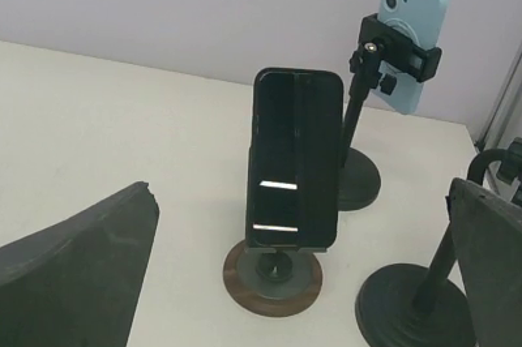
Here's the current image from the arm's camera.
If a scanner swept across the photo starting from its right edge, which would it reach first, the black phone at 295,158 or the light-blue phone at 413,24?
the light-blue phone
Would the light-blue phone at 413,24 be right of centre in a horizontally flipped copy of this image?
no
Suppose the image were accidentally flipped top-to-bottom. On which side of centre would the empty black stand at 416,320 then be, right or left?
right
